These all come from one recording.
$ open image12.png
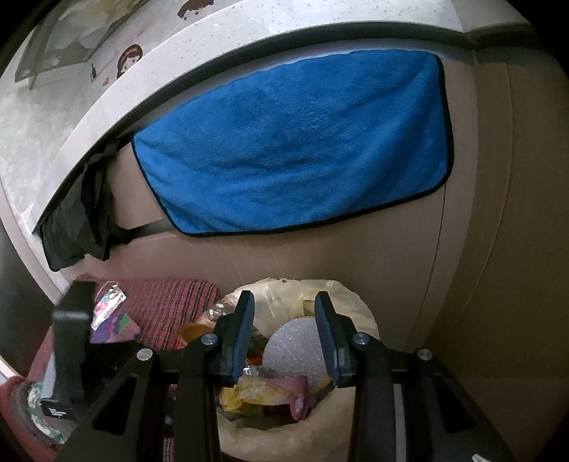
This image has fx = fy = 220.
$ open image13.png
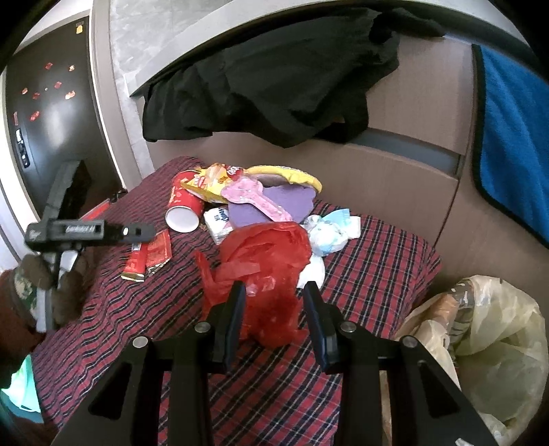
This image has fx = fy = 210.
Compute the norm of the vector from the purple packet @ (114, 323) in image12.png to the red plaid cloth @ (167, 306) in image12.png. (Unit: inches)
4.3
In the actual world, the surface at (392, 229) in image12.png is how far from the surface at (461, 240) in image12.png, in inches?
4.6
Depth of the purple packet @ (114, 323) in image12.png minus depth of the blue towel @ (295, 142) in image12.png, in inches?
3.1
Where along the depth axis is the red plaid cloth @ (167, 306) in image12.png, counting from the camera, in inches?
12.7
